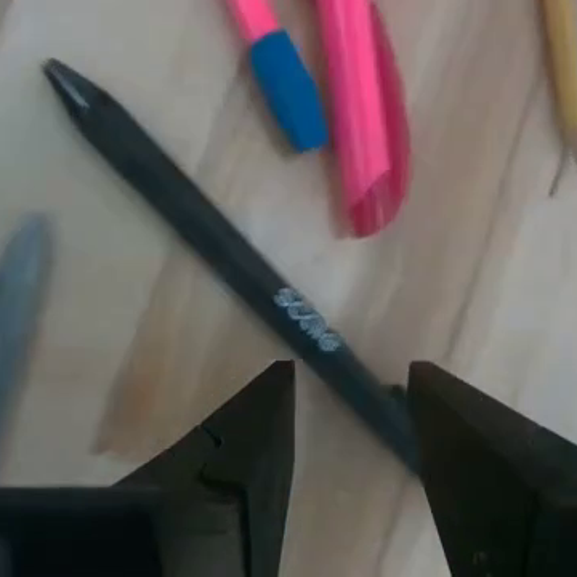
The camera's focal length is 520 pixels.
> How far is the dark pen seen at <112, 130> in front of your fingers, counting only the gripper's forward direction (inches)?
approx. 0.5 in
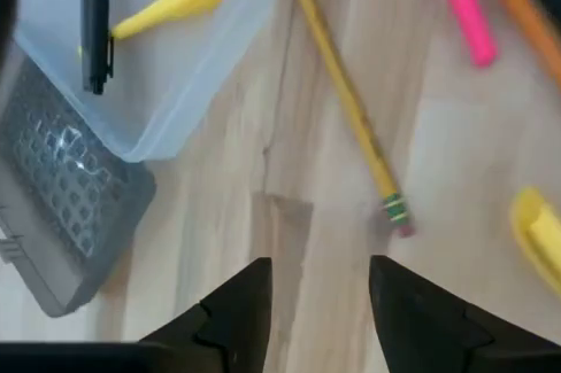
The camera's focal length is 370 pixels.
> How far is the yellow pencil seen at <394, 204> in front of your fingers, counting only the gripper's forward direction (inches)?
approx. 2.8 in
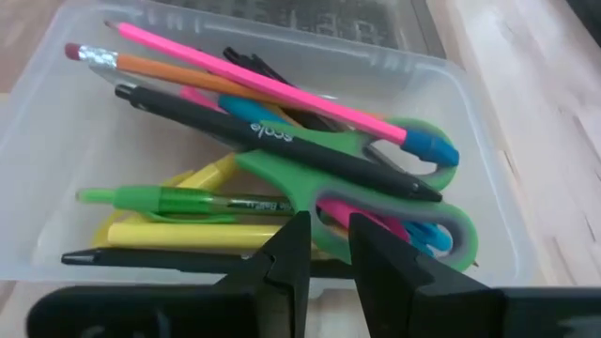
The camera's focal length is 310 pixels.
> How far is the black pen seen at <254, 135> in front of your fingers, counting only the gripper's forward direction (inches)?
approx. 0.9 in
